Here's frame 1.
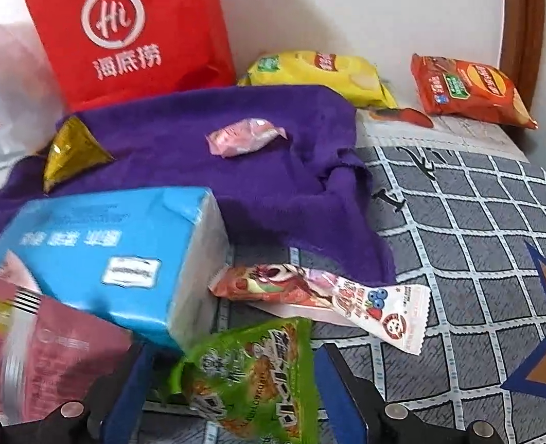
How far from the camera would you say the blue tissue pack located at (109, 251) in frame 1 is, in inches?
The depth is 5.4in.
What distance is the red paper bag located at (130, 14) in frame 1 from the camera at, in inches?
Depth: 11.2in.
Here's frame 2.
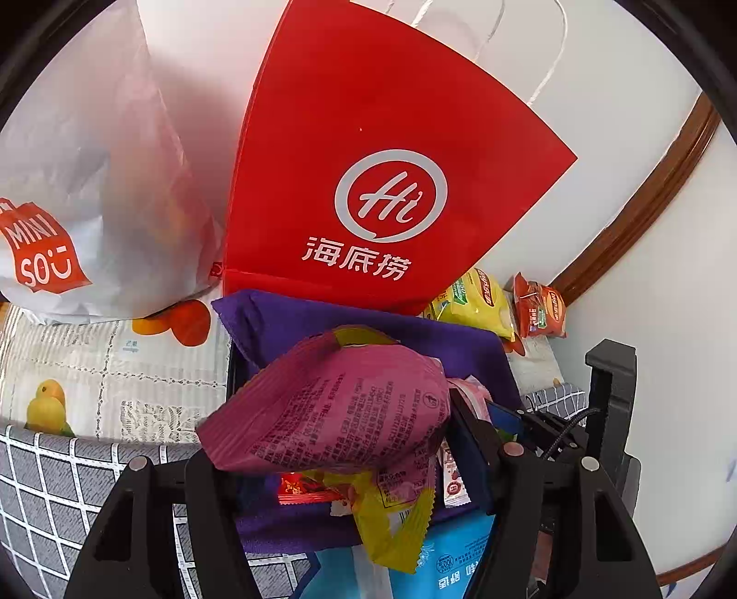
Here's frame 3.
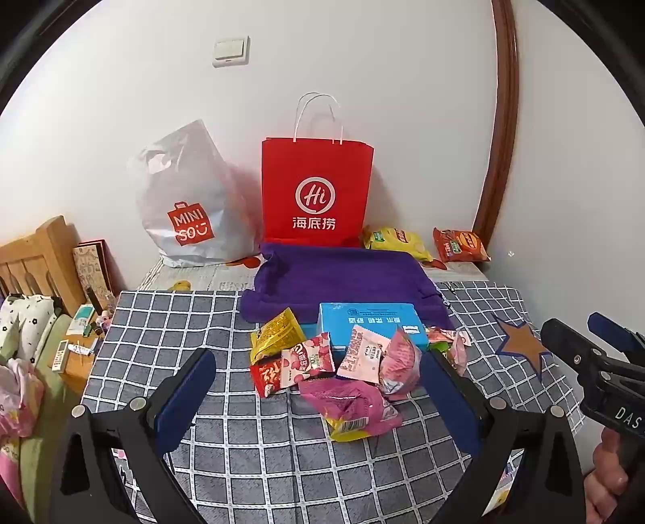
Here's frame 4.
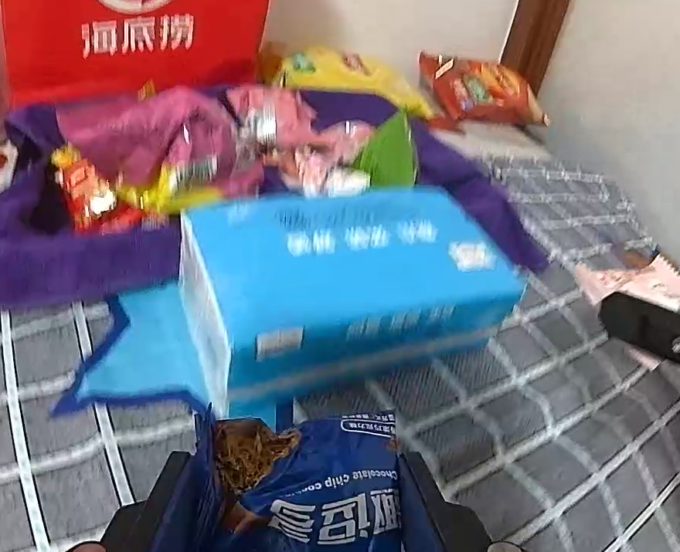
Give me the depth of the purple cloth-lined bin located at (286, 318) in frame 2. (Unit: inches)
About 10.2in from the camera.
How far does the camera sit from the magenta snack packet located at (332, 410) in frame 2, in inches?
Around 3.1in.
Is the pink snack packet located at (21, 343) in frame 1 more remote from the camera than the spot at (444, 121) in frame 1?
No.
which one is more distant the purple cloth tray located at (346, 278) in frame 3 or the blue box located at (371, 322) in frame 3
The purple cloth tray, I'd say.
